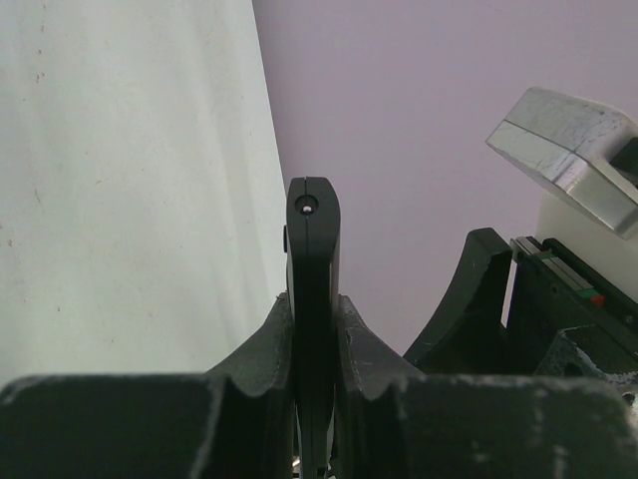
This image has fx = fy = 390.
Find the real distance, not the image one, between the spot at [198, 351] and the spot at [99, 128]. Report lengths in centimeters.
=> 18.9 cm
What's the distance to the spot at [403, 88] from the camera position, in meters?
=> 0.676 m
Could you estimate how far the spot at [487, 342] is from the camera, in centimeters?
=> 17.8 cm
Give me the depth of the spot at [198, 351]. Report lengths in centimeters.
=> 33.1 cm
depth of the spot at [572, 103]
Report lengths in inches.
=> 4.2 in
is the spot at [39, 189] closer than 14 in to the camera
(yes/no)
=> yes
